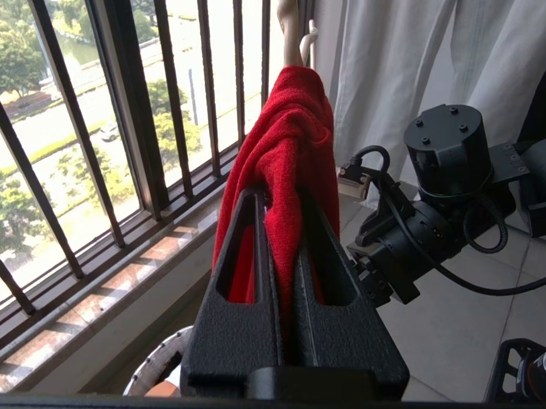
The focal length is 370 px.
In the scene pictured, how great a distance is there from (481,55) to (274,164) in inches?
29.69

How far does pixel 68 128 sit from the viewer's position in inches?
29.97

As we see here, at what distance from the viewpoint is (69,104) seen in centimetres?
71.9

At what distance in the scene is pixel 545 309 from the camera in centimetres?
127.8

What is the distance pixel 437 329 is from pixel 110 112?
1.16 meters

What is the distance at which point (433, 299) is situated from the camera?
1.29 meters

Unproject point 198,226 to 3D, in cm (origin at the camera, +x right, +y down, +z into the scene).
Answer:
(-23.4, 7.1, 113.4)

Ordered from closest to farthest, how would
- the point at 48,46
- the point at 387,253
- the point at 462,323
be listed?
the point at 387,253
the point at 48,46
the point at 462,323

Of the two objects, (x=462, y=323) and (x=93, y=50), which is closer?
(x=93, y=50)

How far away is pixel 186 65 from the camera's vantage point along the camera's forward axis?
992mm

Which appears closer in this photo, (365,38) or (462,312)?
(365,38)

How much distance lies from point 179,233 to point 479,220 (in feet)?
2.94

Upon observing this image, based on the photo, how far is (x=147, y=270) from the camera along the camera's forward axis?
39.05 inches

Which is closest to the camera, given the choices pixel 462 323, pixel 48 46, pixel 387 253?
pixel 387 253

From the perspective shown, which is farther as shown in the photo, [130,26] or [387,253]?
[130,26]

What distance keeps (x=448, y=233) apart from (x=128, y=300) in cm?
83.9

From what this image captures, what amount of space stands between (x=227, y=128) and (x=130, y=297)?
64.0cm

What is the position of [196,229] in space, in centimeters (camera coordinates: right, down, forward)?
(-23.8, 7.7, 112.5)

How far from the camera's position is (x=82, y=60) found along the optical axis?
2.459 feet

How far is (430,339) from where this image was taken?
1.18m

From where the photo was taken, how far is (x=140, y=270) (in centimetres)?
99.4

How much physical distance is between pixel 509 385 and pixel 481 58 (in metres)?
0.57

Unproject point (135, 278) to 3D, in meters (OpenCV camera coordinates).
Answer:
(-0.376, 0.201, 0.973)
